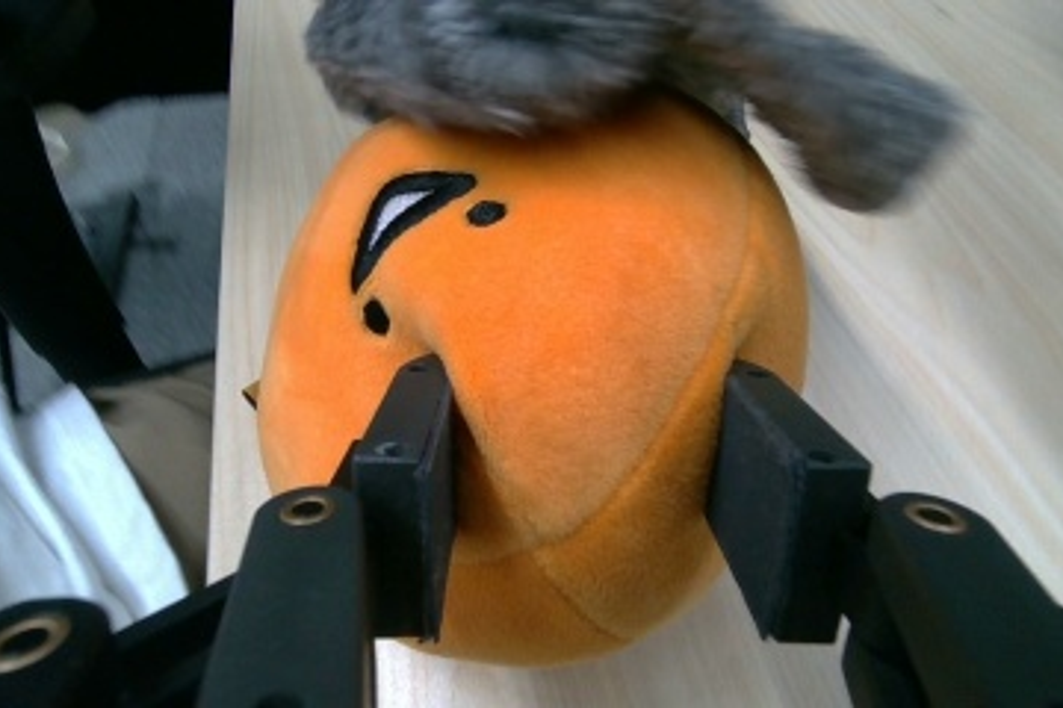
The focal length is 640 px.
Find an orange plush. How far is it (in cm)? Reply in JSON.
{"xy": [565, 258], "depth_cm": 9.2}
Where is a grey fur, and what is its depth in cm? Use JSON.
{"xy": [488, 66], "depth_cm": 9.3}
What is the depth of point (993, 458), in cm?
17.9
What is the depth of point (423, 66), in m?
0.099
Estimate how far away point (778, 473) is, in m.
0.072
